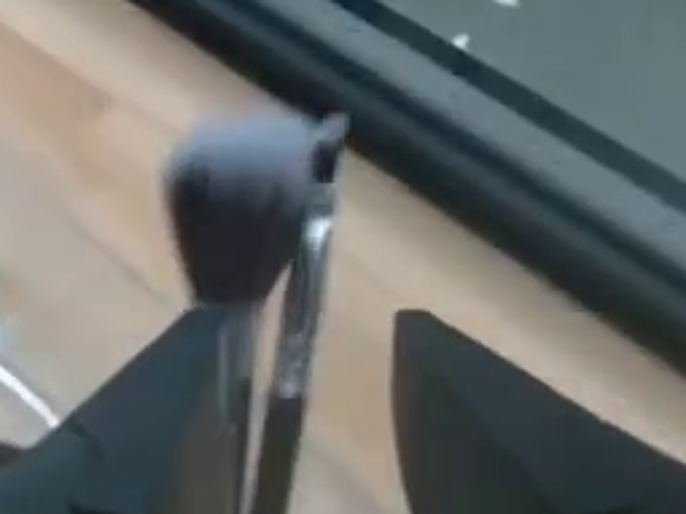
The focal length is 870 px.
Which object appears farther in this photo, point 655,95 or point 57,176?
point 655,95

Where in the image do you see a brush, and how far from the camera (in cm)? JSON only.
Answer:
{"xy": [251, 286], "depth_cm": 11.4}

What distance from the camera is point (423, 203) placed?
27.4cm

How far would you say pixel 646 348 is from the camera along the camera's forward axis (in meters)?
0.259

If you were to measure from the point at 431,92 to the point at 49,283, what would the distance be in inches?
5.28

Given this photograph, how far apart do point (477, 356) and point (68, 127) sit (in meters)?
0.201

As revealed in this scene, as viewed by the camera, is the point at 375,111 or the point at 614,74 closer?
the point at 375,111

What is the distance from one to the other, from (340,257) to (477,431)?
17.6cm

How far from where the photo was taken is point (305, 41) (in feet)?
0.935

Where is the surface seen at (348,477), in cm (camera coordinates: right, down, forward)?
(0.0, 5.3, 21.9)

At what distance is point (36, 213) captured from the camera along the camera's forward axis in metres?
0.242

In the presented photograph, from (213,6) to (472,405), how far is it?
23.4 centimetres

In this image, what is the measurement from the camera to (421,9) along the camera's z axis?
171.4 centimetres

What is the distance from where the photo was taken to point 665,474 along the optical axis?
0.072m

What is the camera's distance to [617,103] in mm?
1663

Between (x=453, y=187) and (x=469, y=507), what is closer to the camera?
(x=469, y=507)

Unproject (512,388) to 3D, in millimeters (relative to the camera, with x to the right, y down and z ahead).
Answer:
(15, 12, 86)

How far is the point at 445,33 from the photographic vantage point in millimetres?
1683
